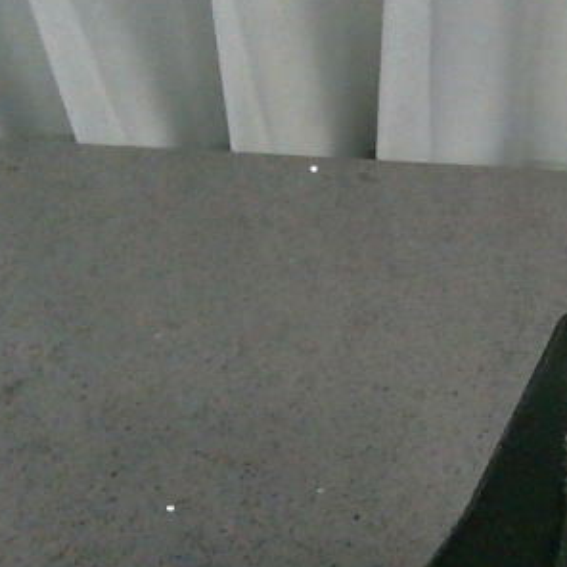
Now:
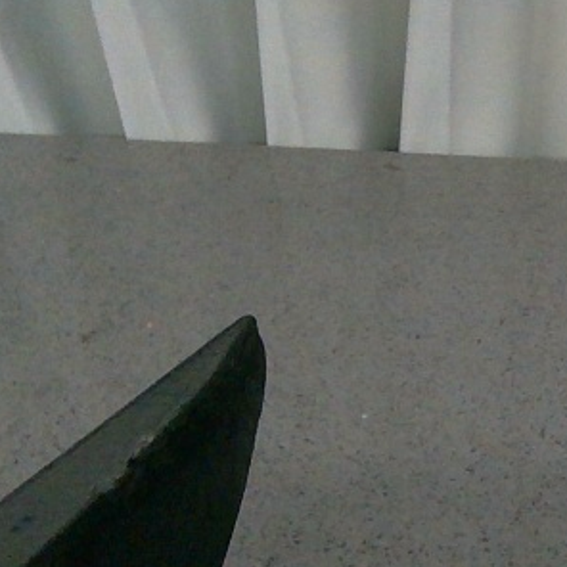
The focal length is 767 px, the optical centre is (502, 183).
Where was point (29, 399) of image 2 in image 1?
out of view
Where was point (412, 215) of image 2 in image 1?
[387, 236]
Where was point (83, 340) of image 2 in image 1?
[6, 392]
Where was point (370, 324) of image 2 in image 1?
[333, 372]
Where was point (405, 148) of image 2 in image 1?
[381, 155]
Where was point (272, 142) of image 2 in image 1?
[236, 148]
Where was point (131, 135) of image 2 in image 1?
[81, 138]
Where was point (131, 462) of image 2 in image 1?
on the gripper
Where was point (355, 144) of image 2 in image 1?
[327, 150]
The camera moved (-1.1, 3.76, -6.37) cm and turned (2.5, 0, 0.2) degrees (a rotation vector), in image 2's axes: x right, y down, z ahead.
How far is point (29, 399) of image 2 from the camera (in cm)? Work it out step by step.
Match in image 1: out of view, so can't triangulate
Depth by eye ≈ 44.0 cm
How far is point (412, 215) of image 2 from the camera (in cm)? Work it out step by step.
Match in image 1: (387, 236)
Lens distortion: small
Without the rotation = (387, 236) rotated by (-2.5, 0, -0.2) degrees = (387, 270)
Parallax in y = 270 - 215 = 55 px
Pixels from centre = 270 - 183 = 87 px
Depth = (focal length * move down - pixels from centre * move ahead) / parallax = (767 * 3.76 - 87 * (-6.37)) / 55 = (2883.92 - (-554.19)) / 55 = 3438.11 / 55 = 62.5 cm
